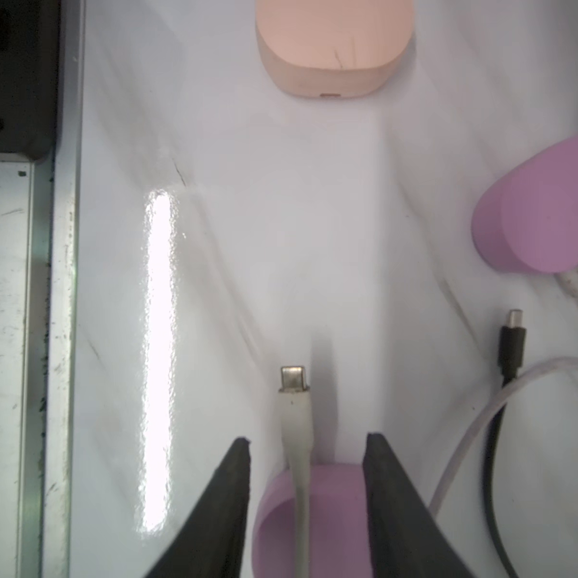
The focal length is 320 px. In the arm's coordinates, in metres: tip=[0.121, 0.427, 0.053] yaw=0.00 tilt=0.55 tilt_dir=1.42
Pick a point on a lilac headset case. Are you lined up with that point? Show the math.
Lilac headset case: pixel (557, 209)
Where the gripper would land: (300, 448)
Gap right in the picture: about 0.093 m
Gap up in the picture: about 0.075 m
Picture right, in the arm's axes = (cos(yaw), sin(yaw)) = (cos(0.00), sin(0.00)) = (1.000, 0.000)
Picture up, in the arm's axes = (-sin(yaw), cos(yaw)) = (0.000, 1.000)
Move = gap right * picture right + gap up * picture up = 0.093 * (1.000, 0.000) + 0.075 * (0.000, 1.000) = (0.093, 0.075) m
New position = tip + move = (0.121, 0.427) + (0.093, 0.075) = (0.214, 0.502) m
Distance to move = sqrt(0.093^2 + 0.075^2) = 0.119 m
Lined up (within 0.02 m)? 0.119 >= 0.02, so no
